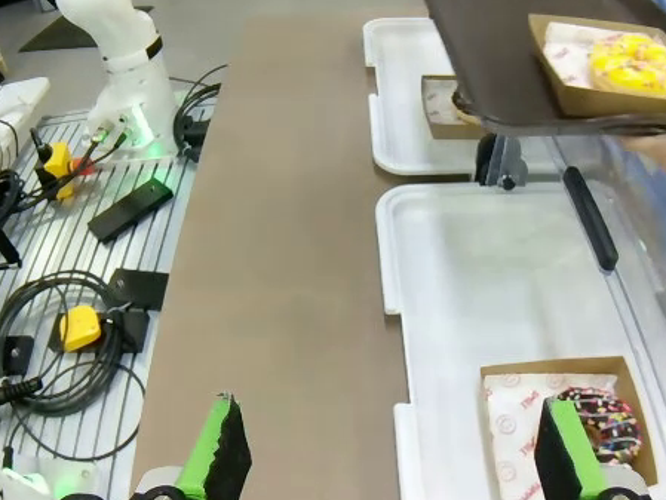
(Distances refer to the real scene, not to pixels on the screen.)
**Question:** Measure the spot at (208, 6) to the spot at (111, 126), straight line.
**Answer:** 103.6 inches

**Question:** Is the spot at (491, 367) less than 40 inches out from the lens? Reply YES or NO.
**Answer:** YES

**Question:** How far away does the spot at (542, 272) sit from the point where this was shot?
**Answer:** 21.7 inches

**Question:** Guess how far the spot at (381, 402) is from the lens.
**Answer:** 18.6 inches

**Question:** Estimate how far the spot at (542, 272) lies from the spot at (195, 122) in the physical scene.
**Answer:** 28.0 inches

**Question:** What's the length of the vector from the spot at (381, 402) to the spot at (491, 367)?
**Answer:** 4.1 inches

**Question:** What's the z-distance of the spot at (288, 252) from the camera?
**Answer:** 23.8 inches

